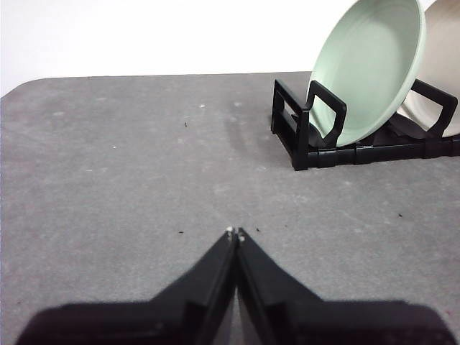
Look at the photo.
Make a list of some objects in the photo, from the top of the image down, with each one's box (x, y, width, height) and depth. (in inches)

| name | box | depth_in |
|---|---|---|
| light green plate | [310, 0, 116, 146] | 16.4 |
| black dish rack | [271, 80, 189, 90] | 18.1 |

